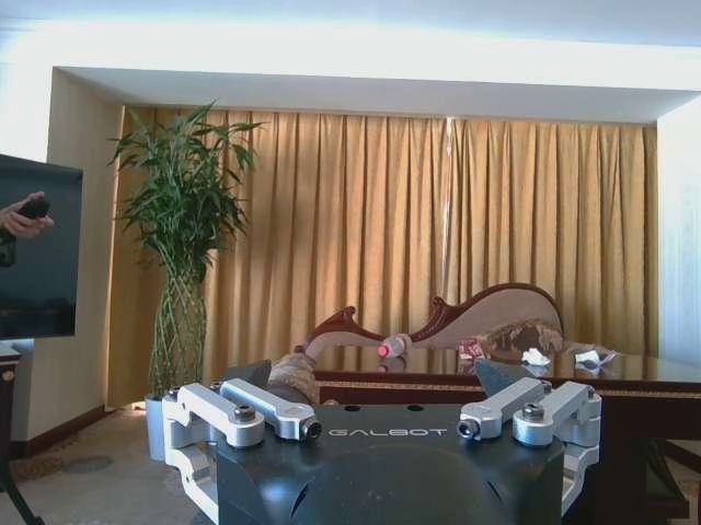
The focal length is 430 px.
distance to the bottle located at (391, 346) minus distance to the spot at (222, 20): -1.07 meters
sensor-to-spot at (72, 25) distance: 2.50 meters
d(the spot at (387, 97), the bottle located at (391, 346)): 2.05 meters
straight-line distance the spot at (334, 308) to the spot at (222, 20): 2.00 meters
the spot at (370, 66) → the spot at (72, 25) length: 1.75 meters
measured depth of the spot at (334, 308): 3.26 meters
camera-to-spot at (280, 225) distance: 3.33 meters
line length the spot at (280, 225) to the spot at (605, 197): 2.56 meters
